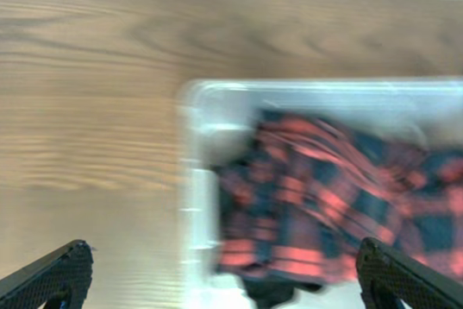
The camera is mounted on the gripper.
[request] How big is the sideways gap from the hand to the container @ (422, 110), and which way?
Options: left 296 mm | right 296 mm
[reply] right 296 mm
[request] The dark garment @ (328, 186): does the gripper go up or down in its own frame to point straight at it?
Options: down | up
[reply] down
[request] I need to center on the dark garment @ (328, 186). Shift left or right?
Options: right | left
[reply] right
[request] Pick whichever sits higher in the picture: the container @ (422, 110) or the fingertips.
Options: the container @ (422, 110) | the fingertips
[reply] the container @ (422, 110)
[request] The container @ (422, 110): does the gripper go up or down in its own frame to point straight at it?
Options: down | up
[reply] down
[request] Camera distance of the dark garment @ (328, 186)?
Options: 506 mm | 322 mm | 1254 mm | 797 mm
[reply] 322 mm
